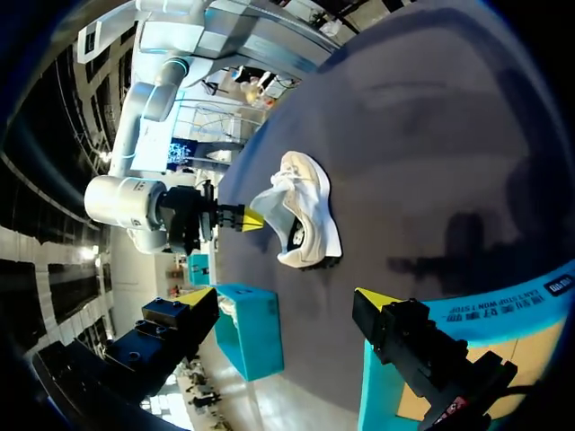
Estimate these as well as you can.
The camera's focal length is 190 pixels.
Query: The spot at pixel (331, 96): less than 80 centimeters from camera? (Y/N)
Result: Y
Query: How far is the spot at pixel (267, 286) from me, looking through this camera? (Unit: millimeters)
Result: The depth is 615 millimeters.
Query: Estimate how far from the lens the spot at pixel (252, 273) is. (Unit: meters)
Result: About 0.709 meters from the camera.
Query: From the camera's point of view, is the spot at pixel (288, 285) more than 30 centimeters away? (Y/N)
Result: Y
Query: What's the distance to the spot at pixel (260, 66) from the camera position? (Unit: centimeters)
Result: It's about 71.2 centimeters away.
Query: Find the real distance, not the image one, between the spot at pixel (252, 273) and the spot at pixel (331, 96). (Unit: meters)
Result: The distance is about 0.654 meters.
